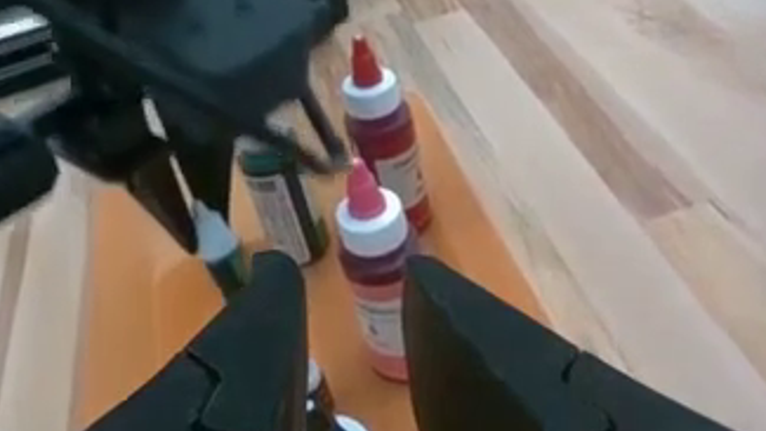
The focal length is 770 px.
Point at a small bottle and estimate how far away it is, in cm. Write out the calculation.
Pixel: (380, 121)
Opposite edges: (353, 143), (412, 128)
Size in pixels = √((412 − 353)² + (143 − 128)²) = 61 px
True size ≈ 3.1 cm
Distance = focal length × true size ÷ size in pixels = 770 × 3.1 ÷ 61 = 39.1 cm
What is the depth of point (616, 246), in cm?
38.4
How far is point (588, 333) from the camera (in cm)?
35.0
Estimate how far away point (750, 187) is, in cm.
39.0
